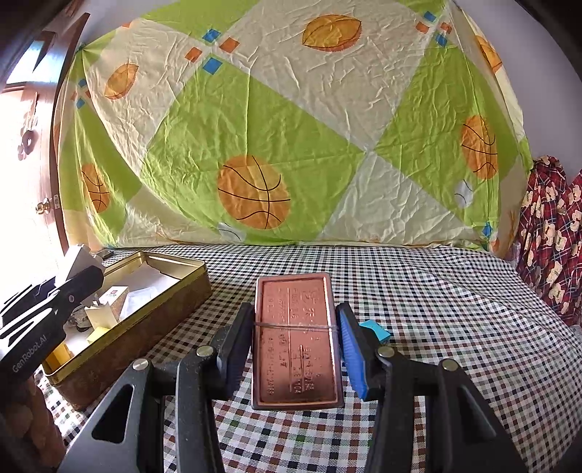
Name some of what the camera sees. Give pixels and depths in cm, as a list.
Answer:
- flat copper-coloured case (297, 338): 10.1 cm
- tin (146, 320): 20.2 cm

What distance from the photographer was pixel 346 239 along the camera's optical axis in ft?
1.546

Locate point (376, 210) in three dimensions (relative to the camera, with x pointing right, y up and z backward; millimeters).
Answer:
(170, 84, -435)

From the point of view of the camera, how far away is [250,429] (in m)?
0.131

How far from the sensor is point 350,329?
91 millimetres

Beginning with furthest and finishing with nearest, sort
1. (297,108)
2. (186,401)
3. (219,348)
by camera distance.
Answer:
(297,108) > (219,348) > (186,401)

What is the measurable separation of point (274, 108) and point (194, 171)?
0.214 m

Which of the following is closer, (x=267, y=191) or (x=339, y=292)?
(x=339, y=292)

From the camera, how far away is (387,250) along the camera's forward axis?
0.448 metres

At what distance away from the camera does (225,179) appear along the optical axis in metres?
0.434

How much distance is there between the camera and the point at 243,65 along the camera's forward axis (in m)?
0.340

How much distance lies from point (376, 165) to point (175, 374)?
453 mm

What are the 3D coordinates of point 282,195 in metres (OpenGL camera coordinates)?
(-0.022, 0.111, -0.438)

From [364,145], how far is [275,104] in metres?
0.193

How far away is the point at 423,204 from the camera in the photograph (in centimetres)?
41.8

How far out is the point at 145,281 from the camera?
1.115 ft

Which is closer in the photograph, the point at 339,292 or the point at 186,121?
the point at 339,292

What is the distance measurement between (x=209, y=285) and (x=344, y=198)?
0.299 meters
